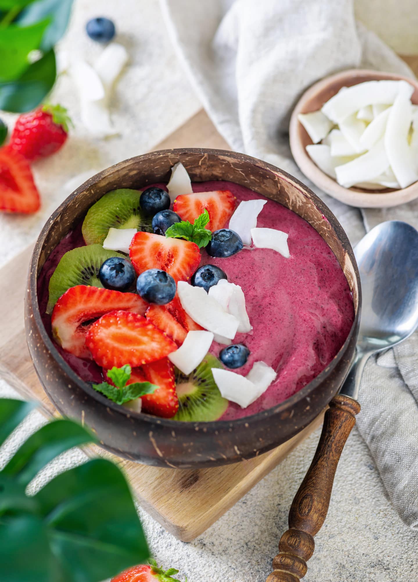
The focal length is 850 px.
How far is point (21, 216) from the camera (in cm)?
47.8
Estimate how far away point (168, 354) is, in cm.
32.1
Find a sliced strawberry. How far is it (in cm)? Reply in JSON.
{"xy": [87, 312], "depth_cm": 32.9}
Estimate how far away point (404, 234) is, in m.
0.41
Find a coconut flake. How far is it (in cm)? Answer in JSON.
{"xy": [362, 97], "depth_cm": 44.5}
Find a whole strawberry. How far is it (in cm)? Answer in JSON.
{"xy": [40, 132], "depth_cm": 48.1}
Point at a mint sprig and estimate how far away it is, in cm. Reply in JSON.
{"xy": [122, 387], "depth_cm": 30.8}
